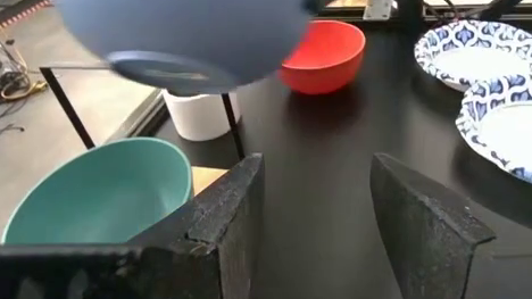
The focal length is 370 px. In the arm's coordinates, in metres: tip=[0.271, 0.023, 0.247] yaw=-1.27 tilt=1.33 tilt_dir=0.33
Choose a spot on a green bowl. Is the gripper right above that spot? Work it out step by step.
Green bowl: pixel (100, 194)
Spot straight below the gripper: below the image
Offset right in the image: about -0.207 m
Offset up in the image: about 0.160 m
Image right, in the arm's axes = (cos(yaw), sin(yaw)) = (cos(-1.27), sin(-1.27)) = (0.296, -0.955)
Image up, in the arm's axes = (-sin(yaw), cos(yaw)) = (0.955, 0.296)
Move = offset right * image right + offset up * image up = -0.207 * (0.296, -0.955) + 0.160 * (0.955, 0.296) = (0.092, 0.245) m
Target = tip + move = (0.271, 0.023) + (0.092, 0.245) = (0.363, 0.268) m
Distance to move = sqrt(0.092^2 + 0.245^2) = 0.262 m
Lined up (within 0.02 m)? 0.262 >= 0.02, so no
